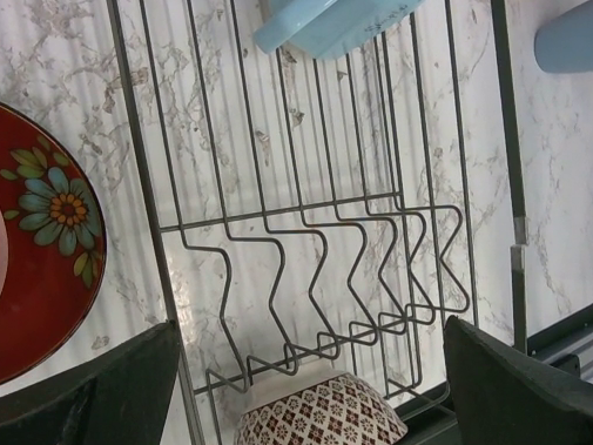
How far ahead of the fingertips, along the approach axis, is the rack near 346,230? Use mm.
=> Still 195 mm.
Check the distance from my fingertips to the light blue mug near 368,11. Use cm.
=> About 22 cm from the light blue mug near 368,11.
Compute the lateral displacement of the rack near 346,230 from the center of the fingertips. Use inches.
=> My estimate is 1 in to the right.
